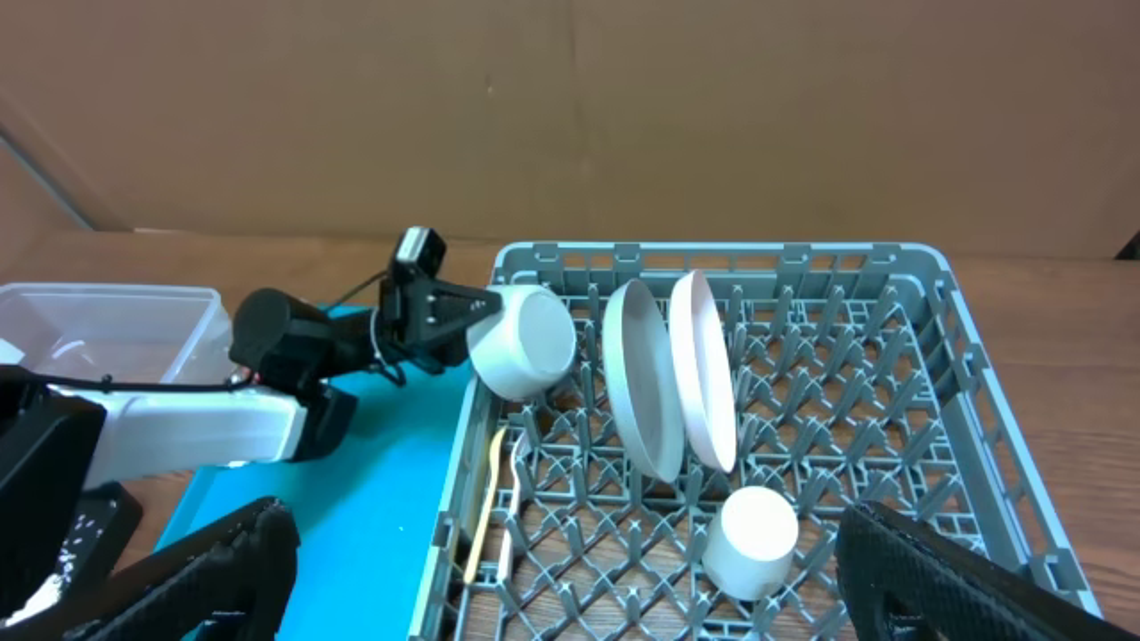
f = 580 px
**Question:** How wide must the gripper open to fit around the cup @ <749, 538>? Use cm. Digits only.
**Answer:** 6.1

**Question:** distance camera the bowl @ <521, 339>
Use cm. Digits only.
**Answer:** 55.9

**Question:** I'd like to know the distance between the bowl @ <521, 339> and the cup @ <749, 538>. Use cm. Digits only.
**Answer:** 26.4

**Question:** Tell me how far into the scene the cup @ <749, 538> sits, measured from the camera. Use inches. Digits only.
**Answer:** 17.1

